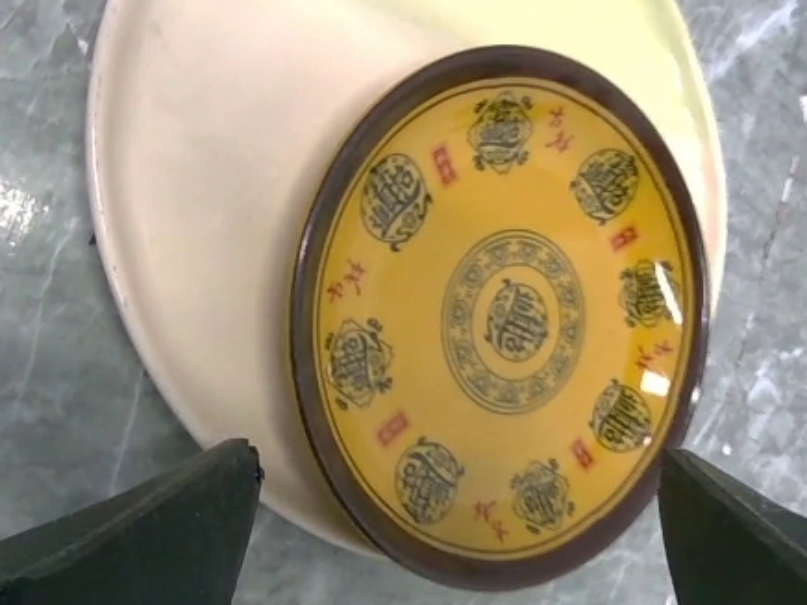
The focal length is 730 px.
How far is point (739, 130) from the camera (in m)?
0.296
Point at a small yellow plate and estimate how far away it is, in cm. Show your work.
Position in the image: (498, 291)
Edge pixels: (474, 587), (523, 49)
Apparent span = √((523 − 474)² + (587 − 49)²) = 540 px
Actual span ≈ 14.7 cm
Distance from the camera = focal length × actual span / apparent span = 730 × 14.7 / 540 = 19.9 cm
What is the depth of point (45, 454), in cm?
15.8
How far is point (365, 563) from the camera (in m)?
0.207
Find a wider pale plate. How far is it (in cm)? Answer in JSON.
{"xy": [252, 37], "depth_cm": 17.3}
